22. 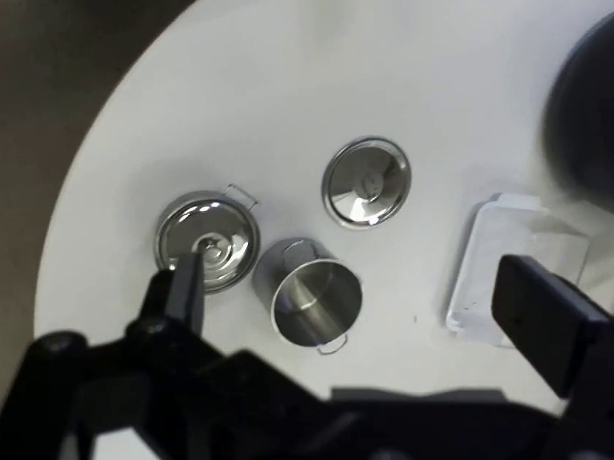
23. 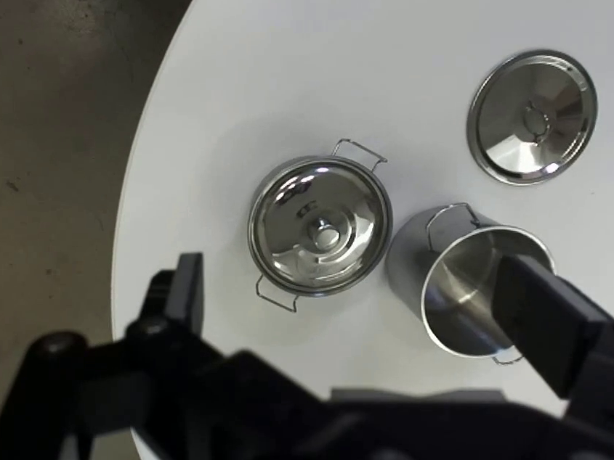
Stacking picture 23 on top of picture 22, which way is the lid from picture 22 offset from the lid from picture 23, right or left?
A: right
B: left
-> B
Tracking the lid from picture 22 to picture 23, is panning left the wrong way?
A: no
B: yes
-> B
